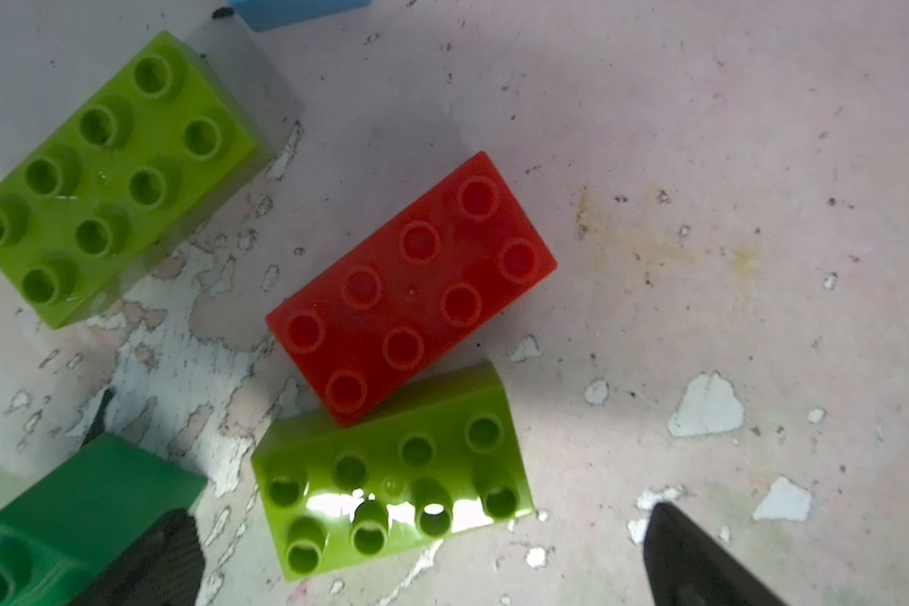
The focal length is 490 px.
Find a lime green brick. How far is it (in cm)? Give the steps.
Position in the image: (157, 149)
Edges: (14, 284), (222, 89)
Size in pixels = sqrt((222 - 14)**2 + (284 - 89)**2) = 285 px
Real size ~ 6.2 cm
Distance from the camera = focal length * real size / size in pixels = 490 * 6.2 / 285 = 10.7 cm
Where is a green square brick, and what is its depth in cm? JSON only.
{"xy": [56, 535], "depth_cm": 10.1}
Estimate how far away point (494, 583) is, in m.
0.139
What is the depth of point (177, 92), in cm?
10.8
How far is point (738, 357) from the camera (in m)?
0.134
